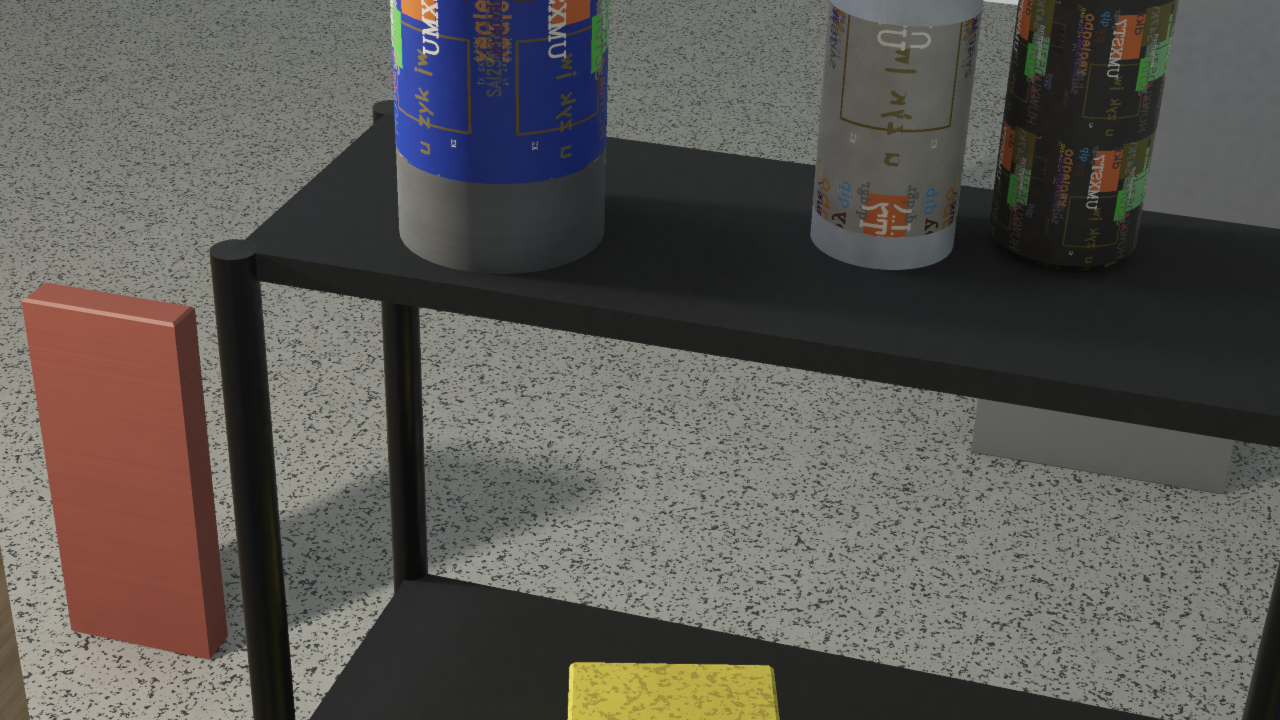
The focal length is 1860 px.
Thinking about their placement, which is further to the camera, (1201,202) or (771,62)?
(771,62)

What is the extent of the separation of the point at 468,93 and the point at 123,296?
5.937ft

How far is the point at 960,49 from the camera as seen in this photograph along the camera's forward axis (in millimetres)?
735

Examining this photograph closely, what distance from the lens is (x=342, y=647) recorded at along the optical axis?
266.5 cm

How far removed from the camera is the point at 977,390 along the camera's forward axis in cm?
70.7

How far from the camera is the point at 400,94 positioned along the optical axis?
748mm

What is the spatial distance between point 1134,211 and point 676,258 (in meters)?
0.19

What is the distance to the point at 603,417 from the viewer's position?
3243mm

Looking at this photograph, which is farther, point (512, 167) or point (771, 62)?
point (771, 62)

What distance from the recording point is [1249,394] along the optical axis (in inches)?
27.21

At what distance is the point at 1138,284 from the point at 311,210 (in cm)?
35.3

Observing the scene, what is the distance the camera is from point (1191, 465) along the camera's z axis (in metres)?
3.07

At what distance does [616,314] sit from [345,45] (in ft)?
13.96

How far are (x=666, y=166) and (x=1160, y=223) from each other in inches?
8.80

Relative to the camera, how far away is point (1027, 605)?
2.80 m

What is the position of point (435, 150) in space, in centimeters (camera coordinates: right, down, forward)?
(-8.2, -8.4, 74.1)

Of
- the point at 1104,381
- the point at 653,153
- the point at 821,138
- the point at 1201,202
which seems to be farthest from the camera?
the point at 1201,202

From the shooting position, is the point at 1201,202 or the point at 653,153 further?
the point at 1201,202

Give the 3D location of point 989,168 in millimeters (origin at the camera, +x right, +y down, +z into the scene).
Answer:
(800, -439, 4255)

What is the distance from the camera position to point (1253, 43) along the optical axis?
272.2 centimetres

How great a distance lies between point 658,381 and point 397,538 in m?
2.33

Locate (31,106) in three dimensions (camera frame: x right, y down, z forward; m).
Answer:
(-1.447, -0.603, 4.419)

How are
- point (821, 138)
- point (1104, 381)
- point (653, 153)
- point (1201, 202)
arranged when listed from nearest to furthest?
1. point (1104, 381)
2. point (821, 138)
3. point (653, 153)
4. point (1201, 202)
